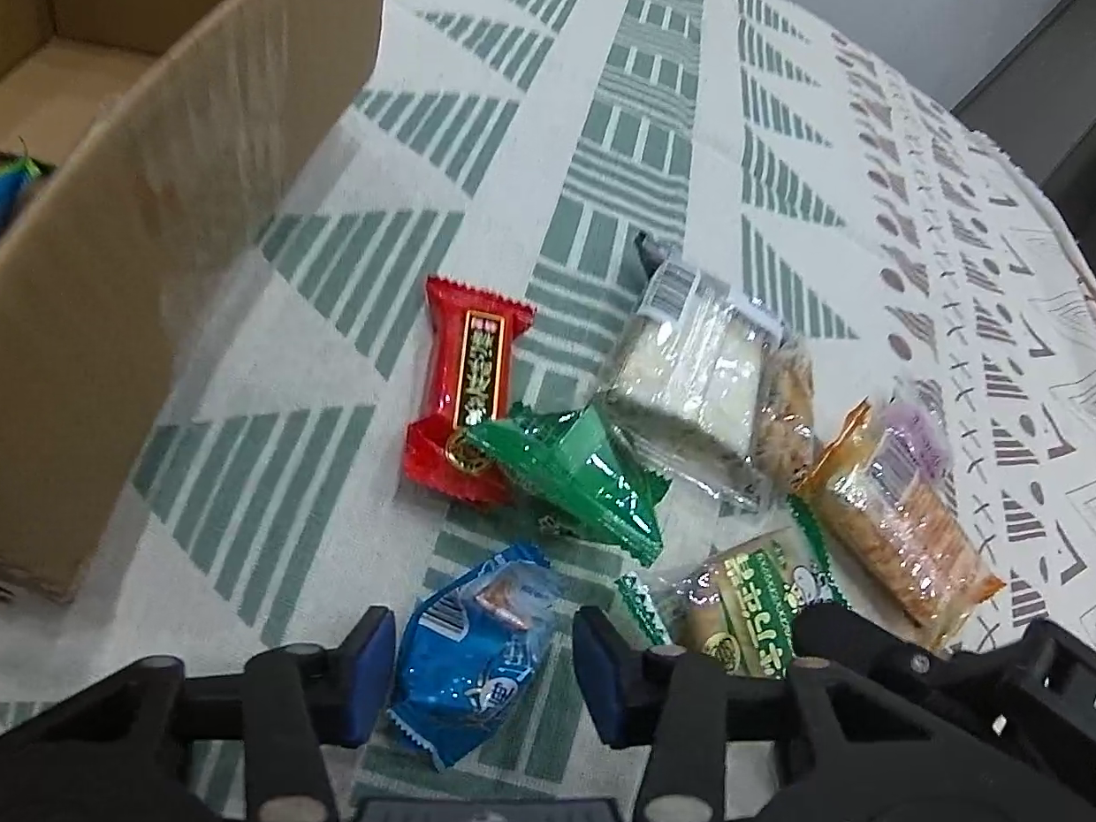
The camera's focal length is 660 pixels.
If the photo is revealed on screen with an upward wipe, which of the green packet at 597,494 or the blue packet at 475,642 shows up first?
The blue packet.
To set a sponge in the opposite half of the image from the part of the cardboard box at 77,40, should the robot put it in the left or right half?
Right.
